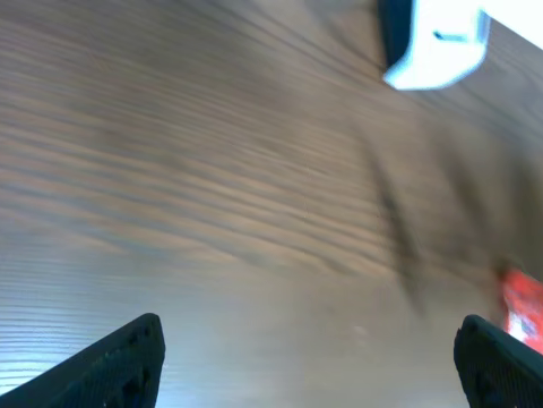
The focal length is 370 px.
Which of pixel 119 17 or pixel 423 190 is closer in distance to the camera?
pixel 119 17

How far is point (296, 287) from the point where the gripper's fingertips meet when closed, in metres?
0.239

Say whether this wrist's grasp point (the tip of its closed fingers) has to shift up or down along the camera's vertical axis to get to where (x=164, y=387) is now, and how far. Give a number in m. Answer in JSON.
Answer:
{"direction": "down", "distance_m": 0.103}

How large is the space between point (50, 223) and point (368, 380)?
0.307 metres

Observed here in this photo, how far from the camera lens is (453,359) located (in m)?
0.404

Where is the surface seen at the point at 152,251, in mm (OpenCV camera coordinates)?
(-88, 35, 284)

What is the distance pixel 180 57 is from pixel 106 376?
27.1 cm

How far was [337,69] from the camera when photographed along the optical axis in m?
0.359

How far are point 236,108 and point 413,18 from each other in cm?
18.1

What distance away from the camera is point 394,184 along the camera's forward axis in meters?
0.381

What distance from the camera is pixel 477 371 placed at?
0.261 feet

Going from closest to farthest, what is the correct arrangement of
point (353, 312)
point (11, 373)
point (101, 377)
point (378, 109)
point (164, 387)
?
point (101, 377), point (11, 373), point (164, 387), point (353, 312), point (378, 109)

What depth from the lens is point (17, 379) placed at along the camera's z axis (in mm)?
248

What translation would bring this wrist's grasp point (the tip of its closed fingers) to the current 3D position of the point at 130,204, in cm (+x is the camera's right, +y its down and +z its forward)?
(-11.0, -3.3, 18.4)

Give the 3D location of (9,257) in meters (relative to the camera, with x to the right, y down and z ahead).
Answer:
(-0.166, 0.034, 0.250)

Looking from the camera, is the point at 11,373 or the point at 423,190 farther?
the point at 423,190

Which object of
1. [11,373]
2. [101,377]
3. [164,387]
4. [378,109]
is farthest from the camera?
[378,109]

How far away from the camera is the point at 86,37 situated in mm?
273

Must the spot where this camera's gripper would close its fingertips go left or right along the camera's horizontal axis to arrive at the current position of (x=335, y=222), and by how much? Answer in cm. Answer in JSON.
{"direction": "right", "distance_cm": 5.4}

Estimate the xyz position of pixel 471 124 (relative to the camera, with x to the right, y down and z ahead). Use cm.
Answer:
(25.0, -10.0, 43.6)

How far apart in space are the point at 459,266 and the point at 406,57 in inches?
9.70

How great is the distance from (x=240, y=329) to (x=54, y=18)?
26.5 cm

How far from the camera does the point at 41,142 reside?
260mm

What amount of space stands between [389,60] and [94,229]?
0.314 meters

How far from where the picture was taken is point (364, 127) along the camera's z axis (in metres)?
0.368

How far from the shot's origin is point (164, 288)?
0.936 feet

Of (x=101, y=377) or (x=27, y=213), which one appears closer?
(x=101, y=377)
